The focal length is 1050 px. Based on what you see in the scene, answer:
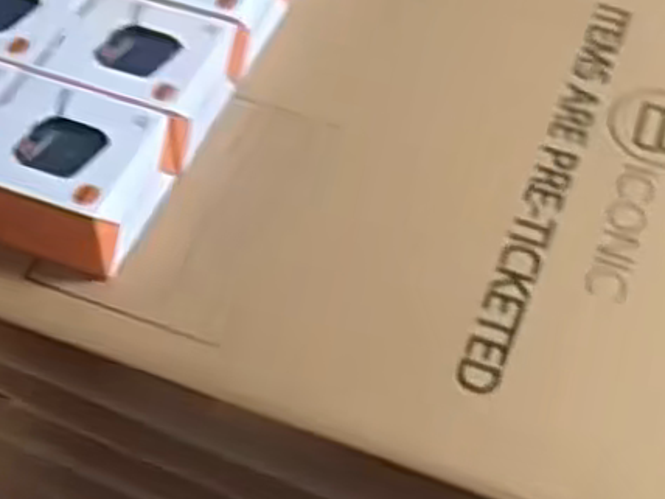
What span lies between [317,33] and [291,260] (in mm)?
216

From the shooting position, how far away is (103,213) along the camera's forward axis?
2.126 feet

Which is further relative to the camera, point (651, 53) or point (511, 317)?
point (651, 53)

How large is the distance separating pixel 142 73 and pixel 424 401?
28.5 cm

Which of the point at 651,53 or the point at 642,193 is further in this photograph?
the point at 651,53

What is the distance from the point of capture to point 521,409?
638mm

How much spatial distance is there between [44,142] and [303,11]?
26.0 centimetres

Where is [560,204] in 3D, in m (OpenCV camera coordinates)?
(0.156, -0.031, 0.718)

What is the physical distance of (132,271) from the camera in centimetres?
68.3

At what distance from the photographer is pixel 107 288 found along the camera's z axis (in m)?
0.675

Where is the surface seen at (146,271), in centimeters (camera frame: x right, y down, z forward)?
(-12.1, 1.4, 68.4)

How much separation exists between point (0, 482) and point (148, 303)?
56.4 cm

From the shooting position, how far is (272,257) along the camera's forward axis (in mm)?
697

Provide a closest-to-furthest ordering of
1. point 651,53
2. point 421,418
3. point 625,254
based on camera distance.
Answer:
point 421,418, point 625,254, point 651,53

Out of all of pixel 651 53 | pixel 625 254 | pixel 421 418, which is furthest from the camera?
pixel 651 53

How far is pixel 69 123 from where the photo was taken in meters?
0.675

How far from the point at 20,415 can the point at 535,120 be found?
0.446 meters

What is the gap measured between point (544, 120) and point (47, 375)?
0.406m

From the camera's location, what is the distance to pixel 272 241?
2.312ft

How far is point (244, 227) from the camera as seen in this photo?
0.710 m

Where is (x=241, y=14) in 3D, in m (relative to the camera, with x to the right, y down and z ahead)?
(-0.065, -0.168, 0.753)

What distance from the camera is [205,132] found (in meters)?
0.756
